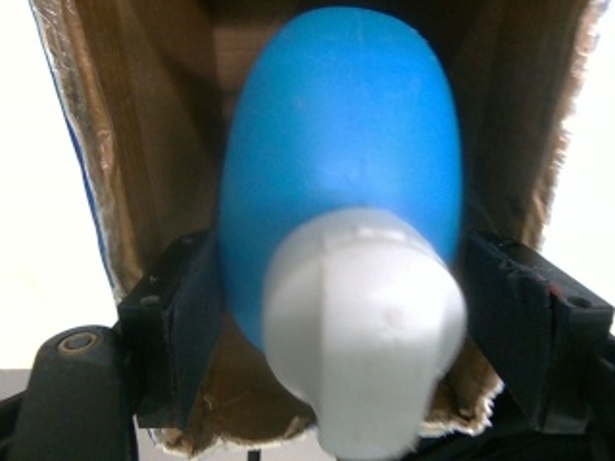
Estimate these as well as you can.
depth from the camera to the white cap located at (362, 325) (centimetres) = 5
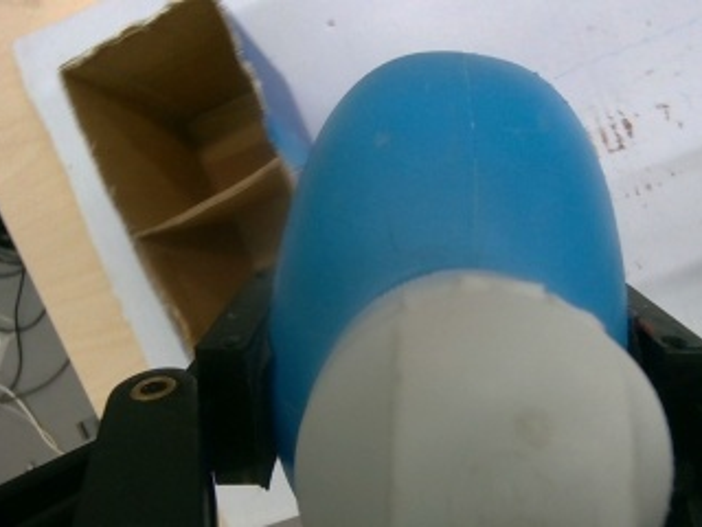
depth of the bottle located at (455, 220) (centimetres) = 6
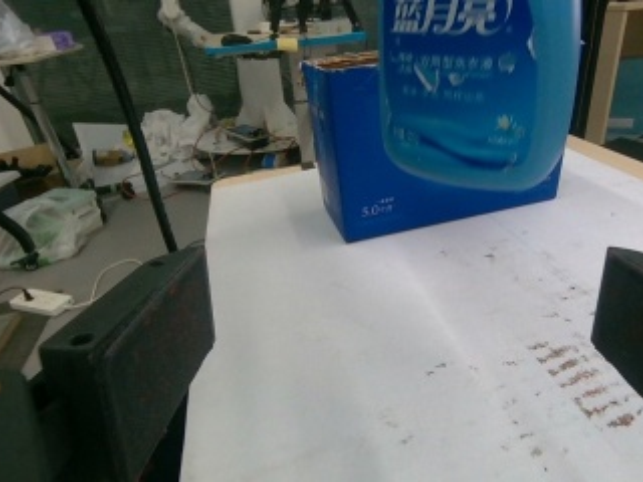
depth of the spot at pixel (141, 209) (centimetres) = 258
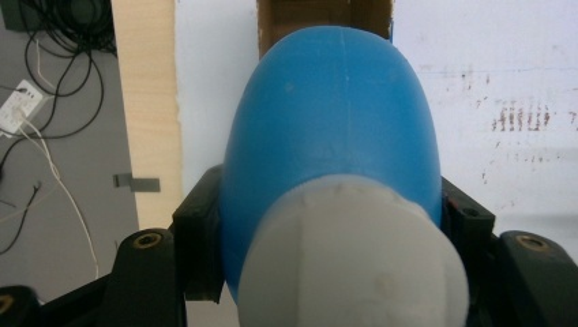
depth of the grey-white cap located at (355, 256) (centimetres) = 5
